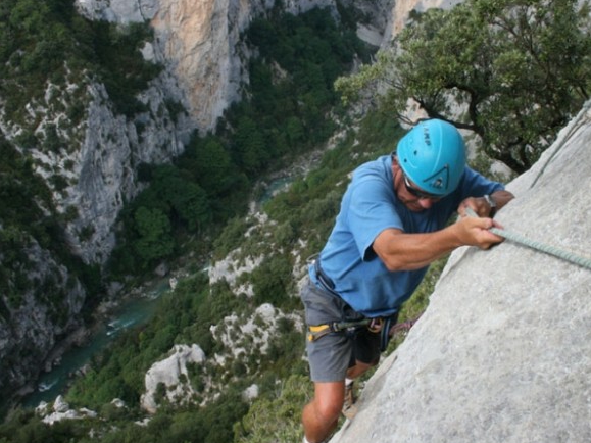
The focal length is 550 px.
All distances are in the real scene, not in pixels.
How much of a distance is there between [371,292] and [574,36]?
7227 mm

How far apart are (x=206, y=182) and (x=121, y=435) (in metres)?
37.5

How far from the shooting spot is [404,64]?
10079 mm

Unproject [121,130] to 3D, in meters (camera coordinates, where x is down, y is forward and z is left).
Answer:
(-9.38, 57.90, 17.76)

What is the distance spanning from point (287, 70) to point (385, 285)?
78666 mm

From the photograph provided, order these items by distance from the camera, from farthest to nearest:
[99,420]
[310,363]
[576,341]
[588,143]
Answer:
1. [99,420]
2. [310,363]
3. [588,143]
4. [576,341]

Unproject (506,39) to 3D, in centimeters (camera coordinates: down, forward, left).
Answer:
(-309, 912, -358)

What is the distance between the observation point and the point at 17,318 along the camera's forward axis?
44.1m

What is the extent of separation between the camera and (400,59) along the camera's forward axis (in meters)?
9.98

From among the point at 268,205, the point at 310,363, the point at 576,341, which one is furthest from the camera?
the point at 268,205

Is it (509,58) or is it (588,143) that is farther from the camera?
(509,58)

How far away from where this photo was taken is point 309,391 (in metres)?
8.71

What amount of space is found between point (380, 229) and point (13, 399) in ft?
153

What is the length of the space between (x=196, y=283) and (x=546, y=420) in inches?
1900

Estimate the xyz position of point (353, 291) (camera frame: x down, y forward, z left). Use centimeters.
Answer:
(49, 382, -41)

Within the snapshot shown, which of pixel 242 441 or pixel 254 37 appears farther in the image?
pixel 254 37

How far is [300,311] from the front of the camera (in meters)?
39.3

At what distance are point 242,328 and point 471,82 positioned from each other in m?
33.1

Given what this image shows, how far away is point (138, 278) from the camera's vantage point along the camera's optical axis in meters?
53.2

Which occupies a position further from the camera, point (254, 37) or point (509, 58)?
point (254, 37)

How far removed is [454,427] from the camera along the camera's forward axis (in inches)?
104

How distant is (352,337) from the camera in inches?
160

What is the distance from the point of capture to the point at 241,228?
52513mm
